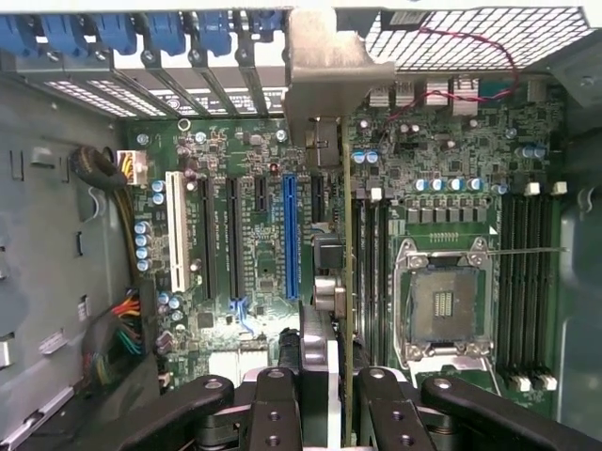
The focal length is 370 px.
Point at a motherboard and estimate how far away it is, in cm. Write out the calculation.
Position in the image: (454, 193)
Endpoints: (137, 256), (553, 251)
Apparent span = √((553 - 137)² + (256 - 251)²) = 416 px
Actual span ≈ 31.1 cm
Depth = focal length · actual span / apparent span = 370 · 31.1 / 416 = 27.7 cm
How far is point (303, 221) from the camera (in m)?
0.274
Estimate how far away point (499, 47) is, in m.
0.187
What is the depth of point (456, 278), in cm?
28.0
